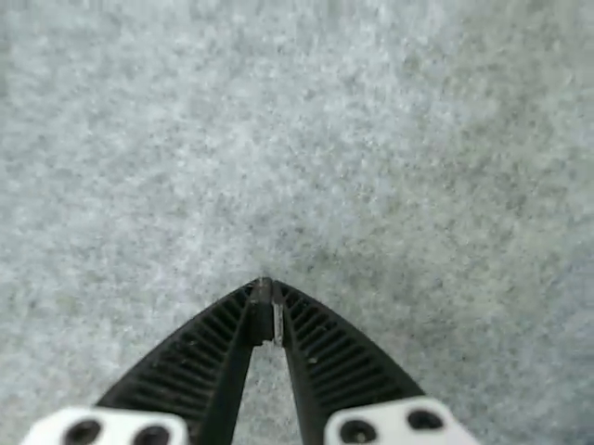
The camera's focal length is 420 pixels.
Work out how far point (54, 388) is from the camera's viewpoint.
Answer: Around 128 millimeters
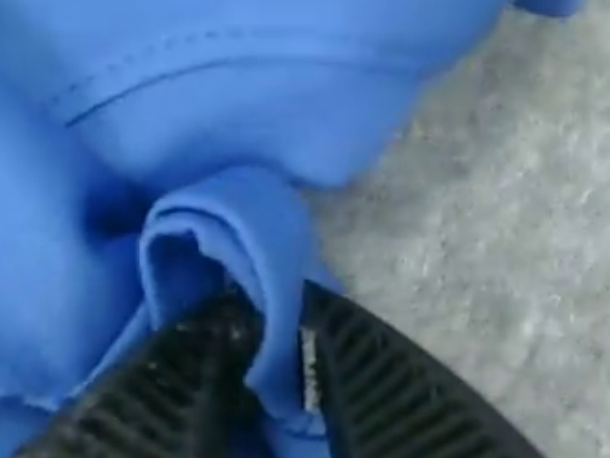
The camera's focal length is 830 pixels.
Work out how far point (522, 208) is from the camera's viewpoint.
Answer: Around 148 millimeters
